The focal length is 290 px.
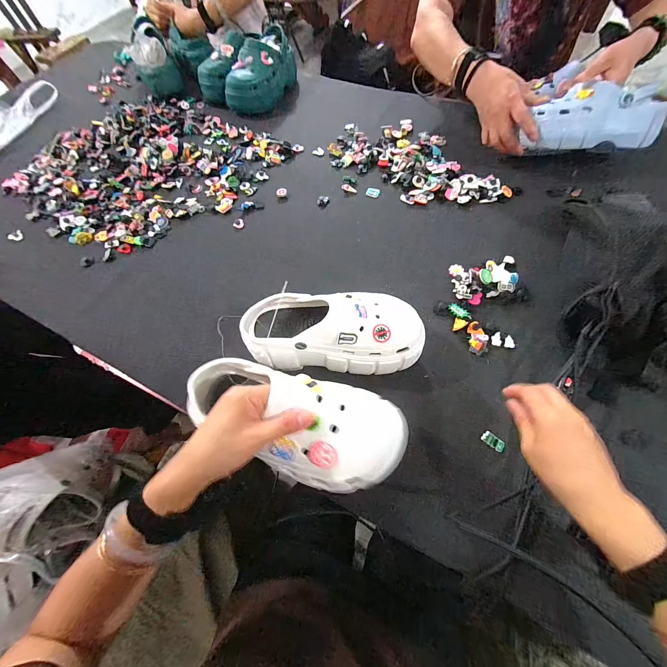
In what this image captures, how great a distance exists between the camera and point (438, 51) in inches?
24.45

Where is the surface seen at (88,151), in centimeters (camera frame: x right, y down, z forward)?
(-62.5, -46.4, 74.1)

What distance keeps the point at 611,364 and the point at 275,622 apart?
0.56m

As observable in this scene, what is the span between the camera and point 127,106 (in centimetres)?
77.9

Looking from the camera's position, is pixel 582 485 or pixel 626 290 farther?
pixel 626 290

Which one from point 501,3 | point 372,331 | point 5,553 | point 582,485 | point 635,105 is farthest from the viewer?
point 501,3

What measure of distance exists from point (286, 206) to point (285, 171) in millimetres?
116

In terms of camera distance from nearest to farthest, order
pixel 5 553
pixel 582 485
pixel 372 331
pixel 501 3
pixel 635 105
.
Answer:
pixel 582 485 < pixel 372 331 < pixel 5 553 < pixel 635 105 < pixel 501 3

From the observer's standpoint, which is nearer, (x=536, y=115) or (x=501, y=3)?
(x=536, y=115)

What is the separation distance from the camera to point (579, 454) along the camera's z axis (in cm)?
26.1

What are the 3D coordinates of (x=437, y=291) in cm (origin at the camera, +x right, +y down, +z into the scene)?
(17.4, -7.0, 48.5)

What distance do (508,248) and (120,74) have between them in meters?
1.29

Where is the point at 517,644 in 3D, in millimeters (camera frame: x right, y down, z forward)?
(350, 593, 552)

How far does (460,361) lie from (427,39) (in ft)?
2.35

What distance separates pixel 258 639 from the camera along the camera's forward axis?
35.2 centimetres

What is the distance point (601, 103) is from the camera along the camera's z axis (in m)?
0.52

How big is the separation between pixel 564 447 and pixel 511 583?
0.17 m

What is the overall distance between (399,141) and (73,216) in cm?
74.0

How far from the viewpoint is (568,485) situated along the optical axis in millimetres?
258

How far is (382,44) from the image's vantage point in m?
1.28

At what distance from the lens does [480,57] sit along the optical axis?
21.94 inches

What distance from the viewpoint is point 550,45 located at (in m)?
0.70

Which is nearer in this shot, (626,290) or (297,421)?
(297,421)
